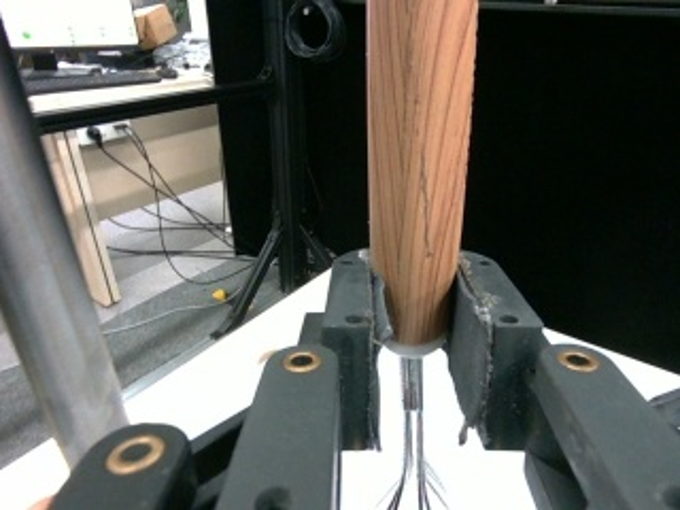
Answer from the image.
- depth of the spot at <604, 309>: 111.9 cm
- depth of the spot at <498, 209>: 119.3 cm
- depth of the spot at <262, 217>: 159.4 cm
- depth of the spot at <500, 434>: 7.8 cm
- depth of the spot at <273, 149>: 143.1 cm
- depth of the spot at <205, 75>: 163.8 cm
